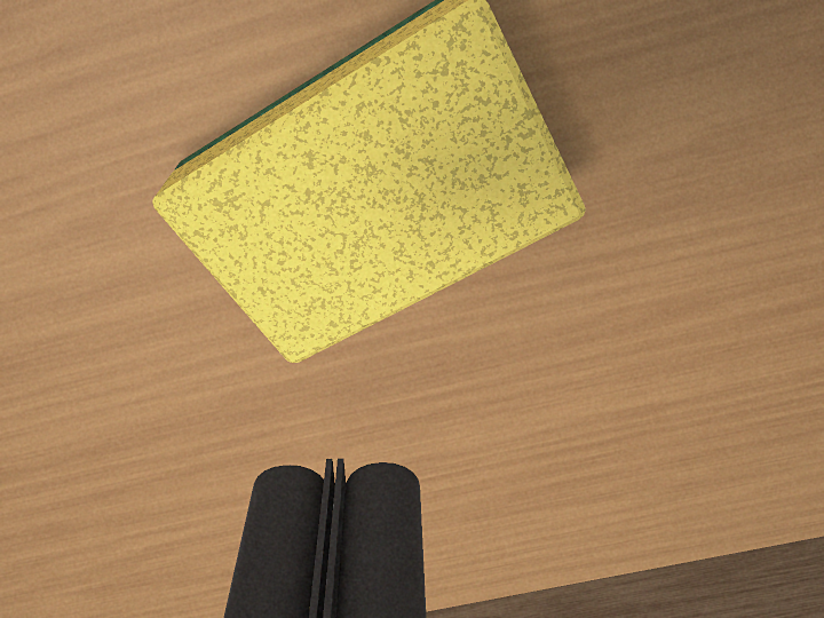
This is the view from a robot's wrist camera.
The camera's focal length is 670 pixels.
Left or right: which way must the jaws travel to line up with the spot at pixel (127, 362)?
left
Could you work out how far sideways the hand must move to line up with the sponge near (374, 182)?
right: 4 mm
Do you need to move left to be aligned with the spot at pixel (245, 494)?
yes
